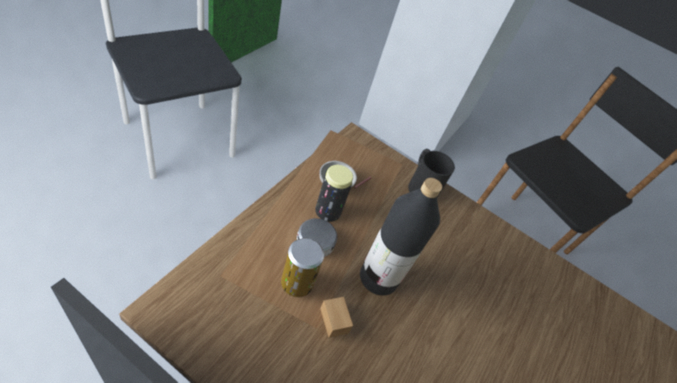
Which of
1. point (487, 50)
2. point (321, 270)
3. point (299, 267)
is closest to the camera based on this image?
point (299, 267)

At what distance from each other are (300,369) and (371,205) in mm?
430

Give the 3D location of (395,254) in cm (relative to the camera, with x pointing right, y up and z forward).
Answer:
(10.5, -11.7, 82.5)

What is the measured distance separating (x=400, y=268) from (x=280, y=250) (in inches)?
10.34

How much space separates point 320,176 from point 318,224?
0.467 ft

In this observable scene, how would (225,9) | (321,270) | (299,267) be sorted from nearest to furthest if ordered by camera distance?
1. (299,267)
2. (321,270)
3. (225,9)

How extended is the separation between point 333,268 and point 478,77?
157.1 cm

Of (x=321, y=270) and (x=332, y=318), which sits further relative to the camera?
(x=321, y=270)

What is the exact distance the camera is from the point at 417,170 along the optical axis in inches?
43.43

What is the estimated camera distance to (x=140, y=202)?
192.9 cm

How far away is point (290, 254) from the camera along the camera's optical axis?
814mm

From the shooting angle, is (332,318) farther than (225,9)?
No

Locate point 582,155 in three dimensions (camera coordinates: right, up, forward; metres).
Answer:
(1.122, 0.167, 2.063)

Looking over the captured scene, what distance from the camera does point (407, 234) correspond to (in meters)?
0.776

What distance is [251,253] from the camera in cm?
93.7

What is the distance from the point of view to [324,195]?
3.182 feet

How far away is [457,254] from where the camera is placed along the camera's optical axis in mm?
1054

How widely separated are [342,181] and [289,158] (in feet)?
4.526

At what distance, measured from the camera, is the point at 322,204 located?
0.994 meters

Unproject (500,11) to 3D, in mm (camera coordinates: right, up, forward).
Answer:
(649, 720, 1793)

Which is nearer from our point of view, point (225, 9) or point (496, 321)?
point (496, 321)

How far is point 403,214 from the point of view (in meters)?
0.767

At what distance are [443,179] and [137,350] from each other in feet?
2.444
